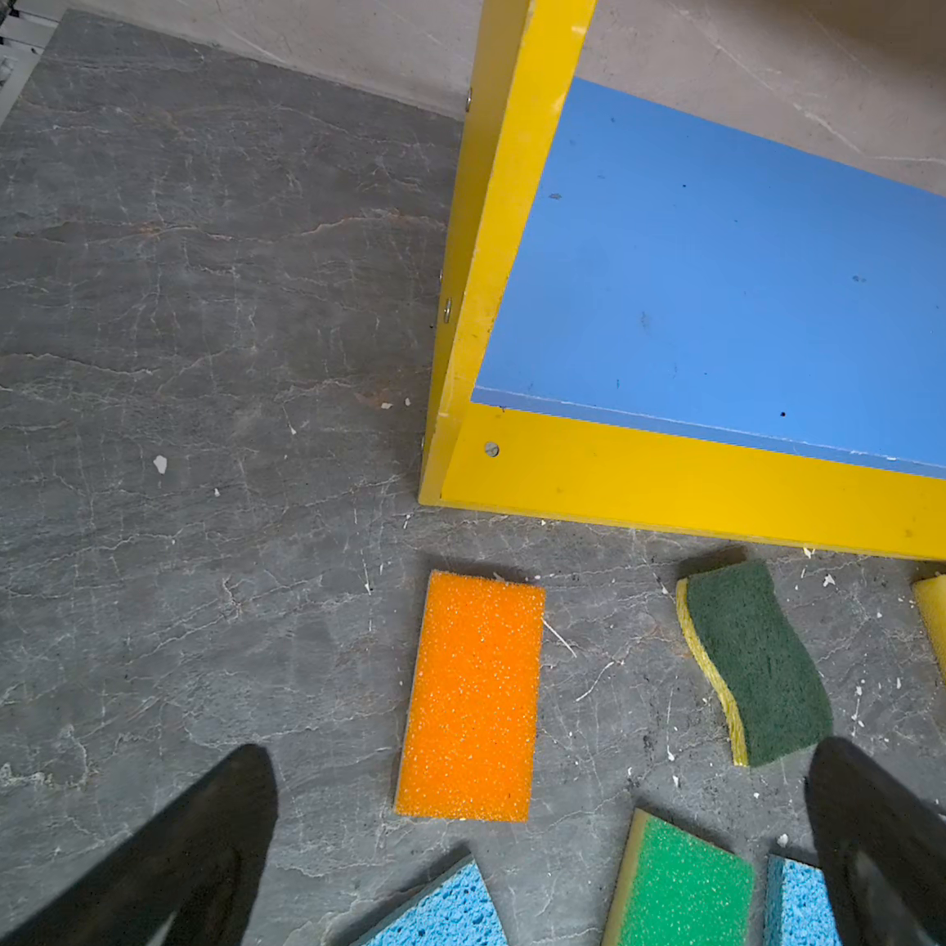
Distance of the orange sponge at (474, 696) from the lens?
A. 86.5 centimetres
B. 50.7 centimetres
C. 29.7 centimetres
C
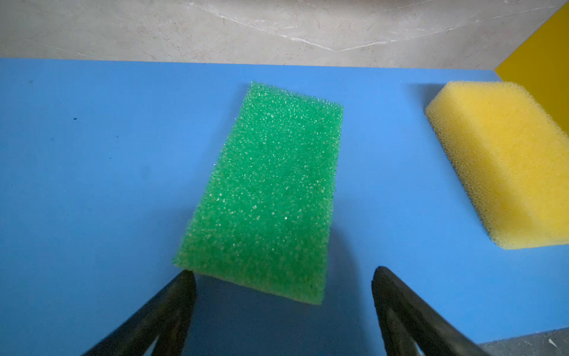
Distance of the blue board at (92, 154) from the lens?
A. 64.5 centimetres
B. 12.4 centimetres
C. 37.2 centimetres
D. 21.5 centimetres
B
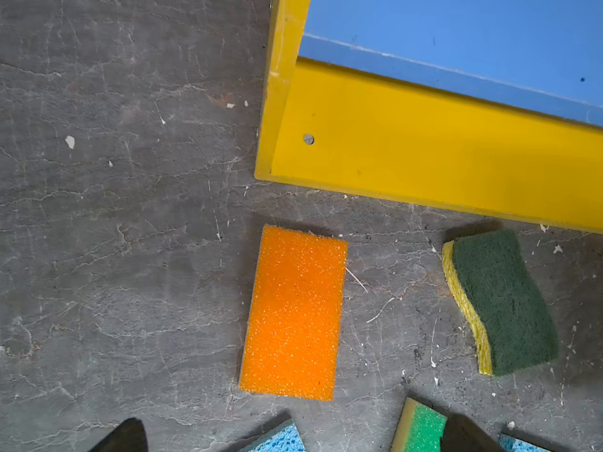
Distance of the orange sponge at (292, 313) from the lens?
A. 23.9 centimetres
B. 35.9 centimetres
A
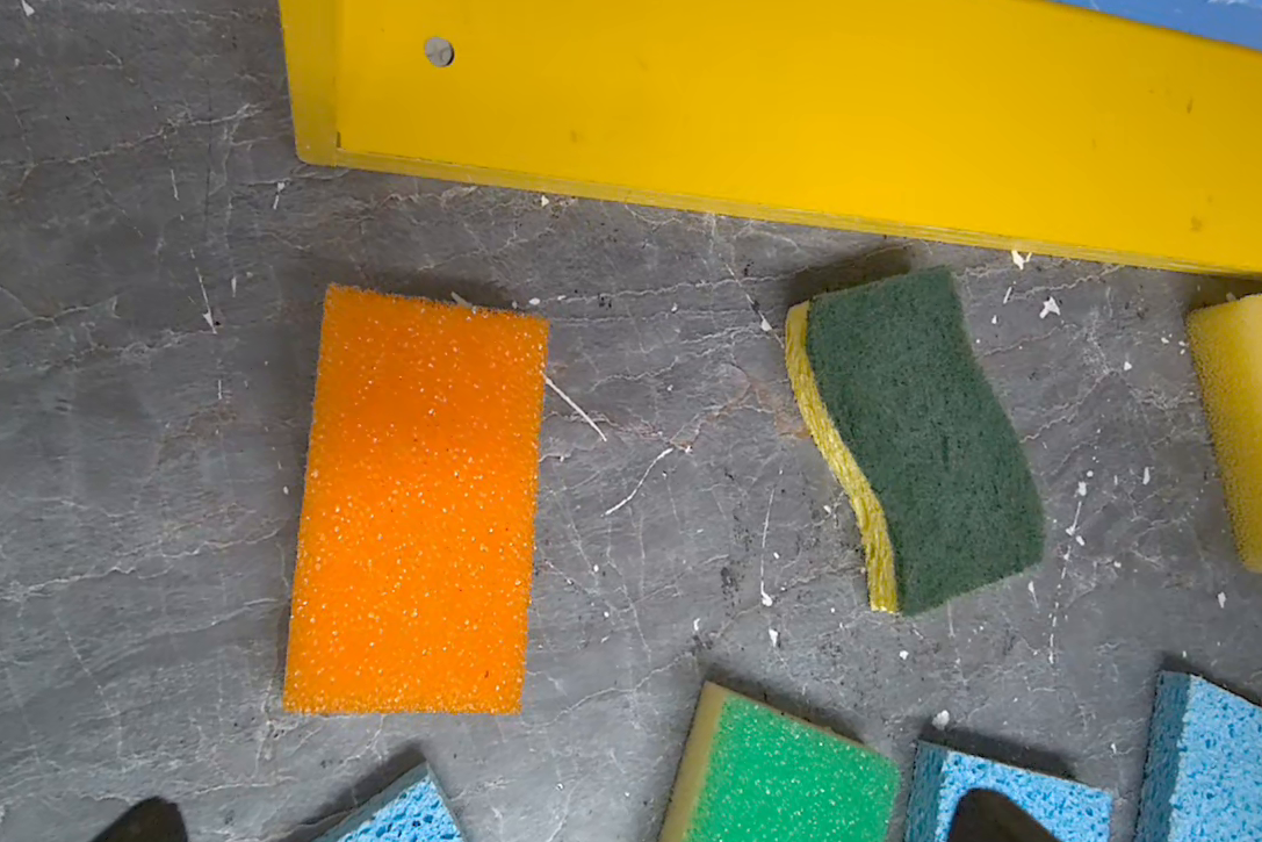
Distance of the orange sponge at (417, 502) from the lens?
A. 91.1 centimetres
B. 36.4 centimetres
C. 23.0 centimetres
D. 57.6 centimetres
C
